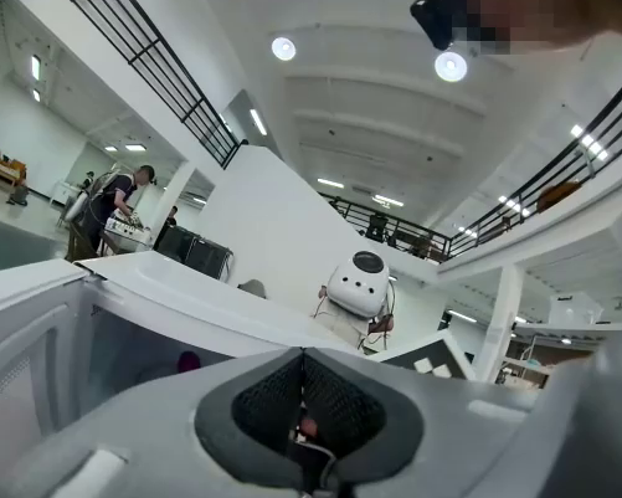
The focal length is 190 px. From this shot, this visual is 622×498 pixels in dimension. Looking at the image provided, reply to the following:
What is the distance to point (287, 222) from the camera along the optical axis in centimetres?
345.0

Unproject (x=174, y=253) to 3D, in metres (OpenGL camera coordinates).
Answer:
(-2.490, -0.066, -2.968)

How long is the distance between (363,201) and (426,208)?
245.9 centimetres

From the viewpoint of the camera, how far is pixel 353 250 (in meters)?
3.24

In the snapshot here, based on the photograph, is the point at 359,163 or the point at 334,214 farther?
the point at 359,163

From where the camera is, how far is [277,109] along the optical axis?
4740 millimetres

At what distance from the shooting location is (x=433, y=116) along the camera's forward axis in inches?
140.42

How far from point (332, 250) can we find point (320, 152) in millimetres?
4489

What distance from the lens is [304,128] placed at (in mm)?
5524

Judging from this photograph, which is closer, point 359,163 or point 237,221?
point 237,221

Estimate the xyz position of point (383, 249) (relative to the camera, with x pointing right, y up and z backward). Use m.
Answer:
(1.790, 0.010, -4.499)

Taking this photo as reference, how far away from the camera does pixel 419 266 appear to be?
4314 mm

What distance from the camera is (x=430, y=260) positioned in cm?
445.2

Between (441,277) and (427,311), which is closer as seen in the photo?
(441,277)

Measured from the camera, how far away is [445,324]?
576.6 cm

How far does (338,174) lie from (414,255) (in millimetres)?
4111

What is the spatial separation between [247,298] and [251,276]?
3.05 meters

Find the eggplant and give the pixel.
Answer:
(186,363)
